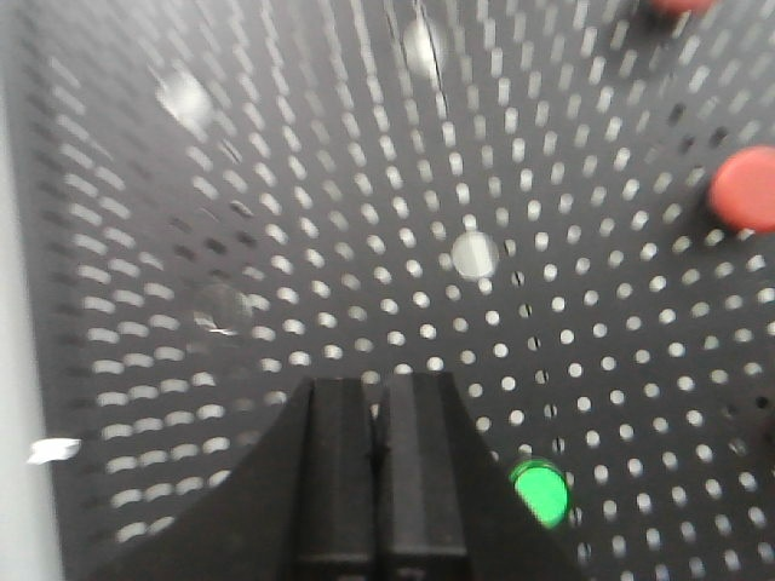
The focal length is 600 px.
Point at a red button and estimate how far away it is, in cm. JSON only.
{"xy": [745, 190], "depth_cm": 26.0}
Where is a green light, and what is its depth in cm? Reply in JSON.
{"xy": [540, 493], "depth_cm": 26.0}
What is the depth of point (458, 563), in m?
0.067
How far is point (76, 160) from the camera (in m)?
0.315
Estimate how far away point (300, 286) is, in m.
0.284
